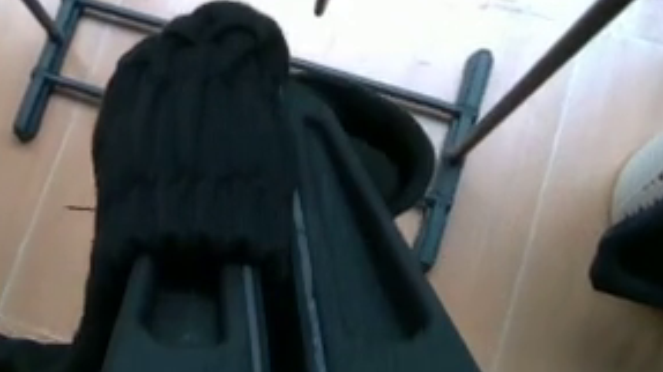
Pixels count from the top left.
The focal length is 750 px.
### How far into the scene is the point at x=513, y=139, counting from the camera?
1.359 meters.

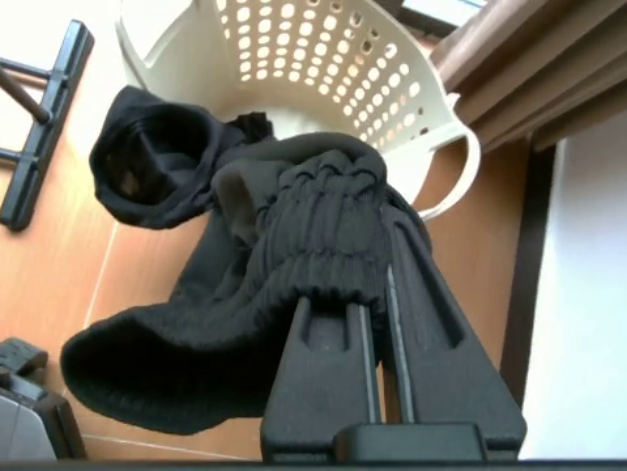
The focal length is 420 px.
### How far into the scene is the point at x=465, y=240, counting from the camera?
0.947 meters.

